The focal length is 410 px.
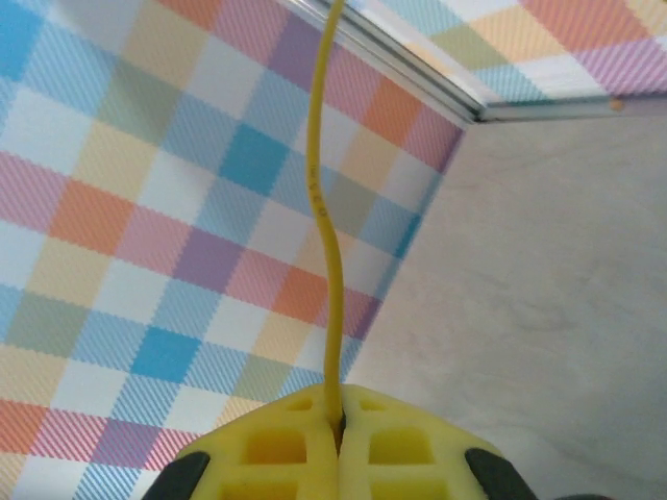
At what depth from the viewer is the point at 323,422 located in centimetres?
7.6

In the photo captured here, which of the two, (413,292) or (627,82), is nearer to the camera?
(627,82)

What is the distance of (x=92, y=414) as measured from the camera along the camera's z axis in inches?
25.77

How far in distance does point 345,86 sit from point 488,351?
44.6 cm

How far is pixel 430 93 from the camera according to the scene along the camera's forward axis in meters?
0.688

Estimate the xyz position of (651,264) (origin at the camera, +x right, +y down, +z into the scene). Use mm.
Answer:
(301, 12, 378)

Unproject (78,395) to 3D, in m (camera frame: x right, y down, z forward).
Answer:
(-0.394, 0.227, 0.639)

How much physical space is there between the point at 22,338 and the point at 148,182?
29.2 cm

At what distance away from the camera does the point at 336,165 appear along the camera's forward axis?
68.1cm

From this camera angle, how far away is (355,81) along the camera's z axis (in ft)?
2.147

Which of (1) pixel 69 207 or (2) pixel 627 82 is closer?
(2) pixel 627 82

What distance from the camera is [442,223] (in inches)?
25.90

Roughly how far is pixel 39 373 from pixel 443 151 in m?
0.754

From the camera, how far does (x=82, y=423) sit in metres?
0.653

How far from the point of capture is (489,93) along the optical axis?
648mm

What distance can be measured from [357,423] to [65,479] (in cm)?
81.5

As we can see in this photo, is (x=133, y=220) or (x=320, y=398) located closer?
(x=320, y=398)
